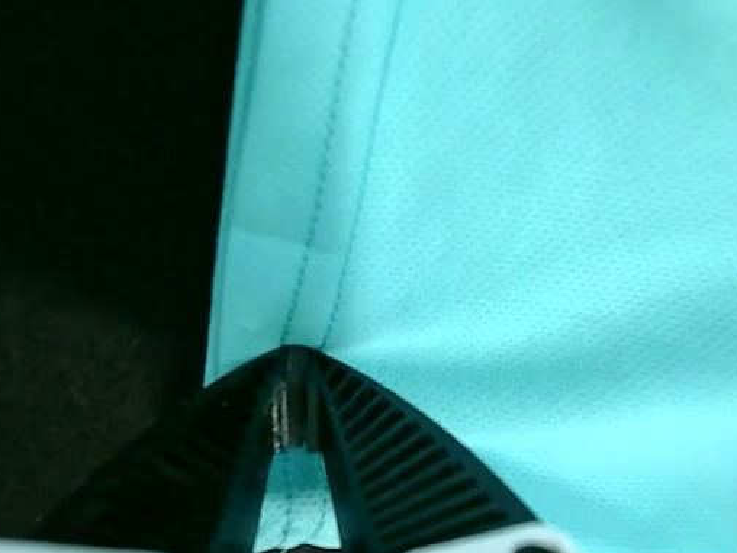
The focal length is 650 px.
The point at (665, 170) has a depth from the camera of fourteen centimetres.
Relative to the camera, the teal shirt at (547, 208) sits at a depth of thirteen centimetres.
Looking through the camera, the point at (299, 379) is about twelve centimetres away.
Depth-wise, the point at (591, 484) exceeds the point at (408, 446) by five centimetres.
